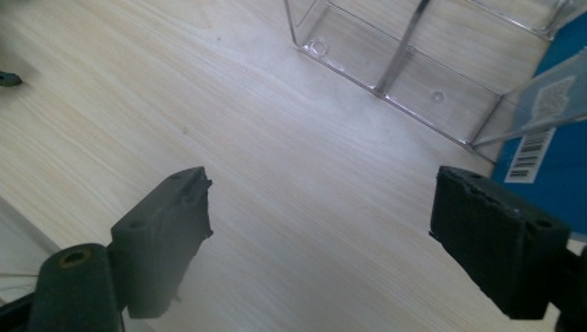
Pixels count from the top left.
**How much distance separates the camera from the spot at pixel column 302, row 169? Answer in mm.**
242 mm

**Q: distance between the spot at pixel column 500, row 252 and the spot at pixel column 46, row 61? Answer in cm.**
37.8 cm

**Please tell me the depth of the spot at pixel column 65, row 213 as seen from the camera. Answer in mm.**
271 mm

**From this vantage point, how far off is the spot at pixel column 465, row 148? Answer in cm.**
22.5 cm

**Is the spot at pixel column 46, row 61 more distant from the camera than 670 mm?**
No

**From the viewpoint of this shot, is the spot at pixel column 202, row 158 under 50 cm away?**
Yes

